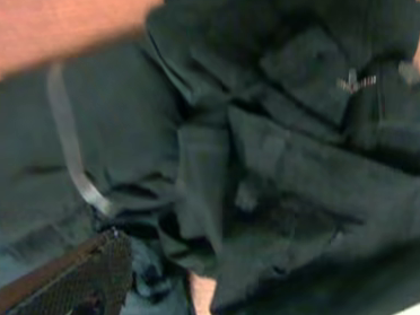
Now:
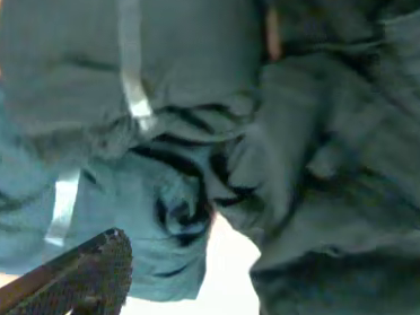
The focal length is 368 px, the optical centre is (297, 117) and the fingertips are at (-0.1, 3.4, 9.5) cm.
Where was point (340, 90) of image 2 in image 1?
[242, 132]
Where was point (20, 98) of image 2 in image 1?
out of view
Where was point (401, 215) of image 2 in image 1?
[323, 224]
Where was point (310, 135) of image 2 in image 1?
[227, 176]
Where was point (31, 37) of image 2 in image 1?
out of view
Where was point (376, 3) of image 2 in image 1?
[260, 48]
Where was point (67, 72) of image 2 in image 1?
[27, 182]
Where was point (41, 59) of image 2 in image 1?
[6, 177]
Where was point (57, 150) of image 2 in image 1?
[33, 250]
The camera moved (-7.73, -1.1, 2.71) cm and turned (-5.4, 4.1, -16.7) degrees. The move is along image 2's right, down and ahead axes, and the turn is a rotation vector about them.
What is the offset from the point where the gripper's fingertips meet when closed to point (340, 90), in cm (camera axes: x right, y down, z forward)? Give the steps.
Match in image 1: (242, 132)
Lens distortion: small
Corrected for the turn = (242, 132) rotated by (5.4, -4.1, 16.7) degrees = (218, 77)
Disparity in x = 218 - 340 = -122 px
Pixels from centre = 218 - 297 = -79 px
Depth = (focal length * move right - pixels from centre * move ahead) / disparity = (368 * (-7.73) - (-79) * 2.71) / (-122) = (-2844.64 - (-214.09)) / (-122) = -2630.55 / (-122) = 21.6 cm
Right of the camera = (x - centre x) * depth / focal length = (340 - 297) * 21.6 / 368 = 2.5 cm
Down from the camera = (y - centre y) * depth / focal length = (90 - 117) * 21.6 / 368 = -1.6 cm
Offset = (right, down, depth) - fingertips = (2.5, -1.6, 21.6) - (-0.1, 3.4, 9.5) = (2.6, -5.0, 12.1) cm
Between the fingers? no
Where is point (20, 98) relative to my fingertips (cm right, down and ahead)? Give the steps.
Match in image 1: out of view, so can't triangulate
Depth ~ 22.7 cm
Right of the camera ~ -17.3 cm
Down from the camera ~ -1.2 cm
Offset = (right, down, depth) - fingertips = (-17.3, -1.2, 22.7) - (-0.1, 3.4, 9.5) = (-17.2, -4.6, 13.2) cm
Between the fingers? no
